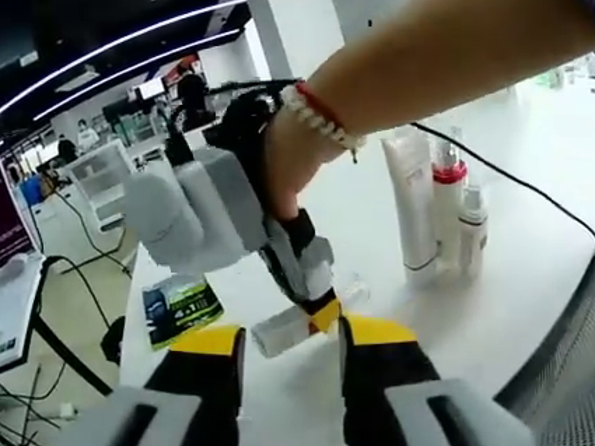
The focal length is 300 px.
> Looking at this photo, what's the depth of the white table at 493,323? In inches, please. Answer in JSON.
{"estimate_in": 9.5}
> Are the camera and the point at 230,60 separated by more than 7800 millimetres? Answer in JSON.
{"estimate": false}
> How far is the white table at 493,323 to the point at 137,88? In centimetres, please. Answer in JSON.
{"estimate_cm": 555.1}
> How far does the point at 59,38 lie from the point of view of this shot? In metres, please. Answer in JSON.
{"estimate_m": 2.502}
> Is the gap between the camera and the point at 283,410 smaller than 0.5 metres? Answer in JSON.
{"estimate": true}
